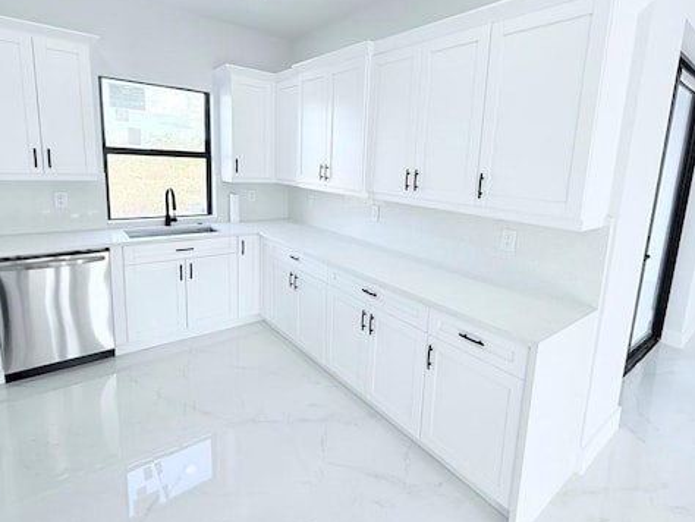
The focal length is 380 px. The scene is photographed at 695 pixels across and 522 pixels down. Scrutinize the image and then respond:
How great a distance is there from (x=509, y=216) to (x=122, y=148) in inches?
135

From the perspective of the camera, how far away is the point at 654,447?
2.31m

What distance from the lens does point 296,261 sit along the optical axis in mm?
3225

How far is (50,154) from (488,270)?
3.31m

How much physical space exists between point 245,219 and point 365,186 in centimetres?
195

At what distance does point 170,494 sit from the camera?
2.07m

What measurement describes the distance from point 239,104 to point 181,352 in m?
2.34

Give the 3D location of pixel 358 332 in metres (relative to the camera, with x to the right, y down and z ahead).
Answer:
(0.09, 0.46, 2.60)

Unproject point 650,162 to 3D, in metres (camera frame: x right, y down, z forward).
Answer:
(1.68, -0.55, 1.93)

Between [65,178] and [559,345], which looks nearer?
[559,345]

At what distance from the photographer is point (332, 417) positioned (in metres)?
2.61

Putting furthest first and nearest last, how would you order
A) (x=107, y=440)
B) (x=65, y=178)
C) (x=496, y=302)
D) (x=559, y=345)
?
1. (x=65, y=178)
2. (x=107, y=440)
3. (x=496, y=302)
4. (x=559, y=345)

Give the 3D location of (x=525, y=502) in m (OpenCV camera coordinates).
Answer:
(0.82, 1.08, 1.78)

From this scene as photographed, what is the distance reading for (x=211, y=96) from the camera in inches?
152

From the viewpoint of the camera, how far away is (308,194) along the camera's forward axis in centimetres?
415

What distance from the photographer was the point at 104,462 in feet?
7.46

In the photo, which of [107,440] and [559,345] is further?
[107,440]

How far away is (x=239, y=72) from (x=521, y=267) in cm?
311

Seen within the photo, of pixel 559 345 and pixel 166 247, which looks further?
pixel 166 247

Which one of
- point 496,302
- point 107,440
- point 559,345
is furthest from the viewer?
point 107,440

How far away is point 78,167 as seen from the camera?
3090 millimetres

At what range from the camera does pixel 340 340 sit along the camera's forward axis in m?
2.80

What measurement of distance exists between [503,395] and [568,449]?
2.23 ft
